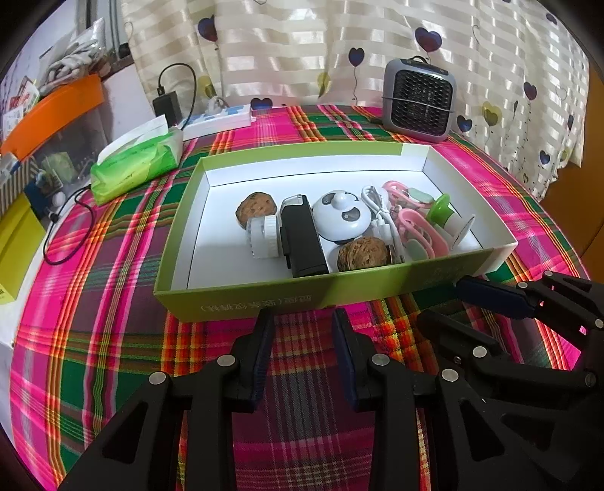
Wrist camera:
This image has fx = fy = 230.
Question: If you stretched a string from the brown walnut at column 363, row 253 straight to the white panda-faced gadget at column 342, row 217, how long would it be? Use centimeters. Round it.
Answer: approximately 4 cm

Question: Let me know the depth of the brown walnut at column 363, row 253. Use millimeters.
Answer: approximately 123 mm

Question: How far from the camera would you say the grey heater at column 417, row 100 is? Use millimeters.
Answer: approximately 261 mm

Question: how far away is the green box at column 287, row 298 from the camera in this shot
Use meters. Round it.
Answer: approximately 0.12 m

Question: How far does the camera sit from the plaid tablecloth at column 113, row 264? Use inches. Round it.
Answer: approximately 6 in

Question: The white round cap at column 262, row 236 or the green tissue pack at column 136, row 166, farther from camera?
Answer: the green tissue pack

